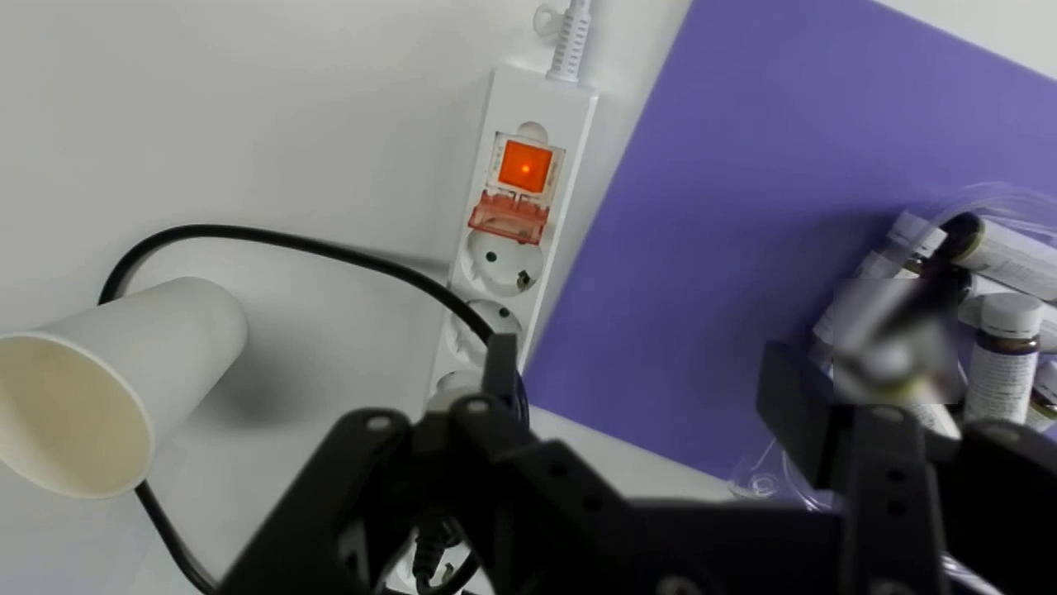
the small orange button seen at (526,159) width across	0.02 m.
